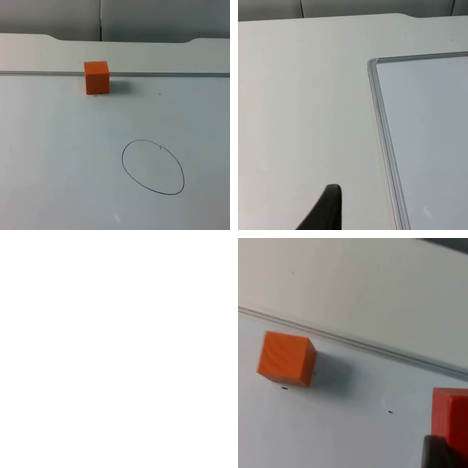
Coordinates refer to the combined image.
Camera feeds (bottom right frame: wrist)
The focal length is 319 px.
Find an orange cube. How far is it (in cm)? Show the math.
Location: (287, 358)
Opposite edges: (261, 353), (314, 364)
Size in pixels = sqrt((314 - 261)**2 + (364 - 353)**2) = 54 px
Actual size ~ 6.6 cm
Depth = focal length * actual size / size in pixels = 319 * 6.6 / 54 = 39.0 cm
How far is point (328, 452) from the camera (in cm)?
39.8
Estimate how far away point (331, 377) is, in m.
0.411
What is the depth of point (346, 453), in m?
0.399
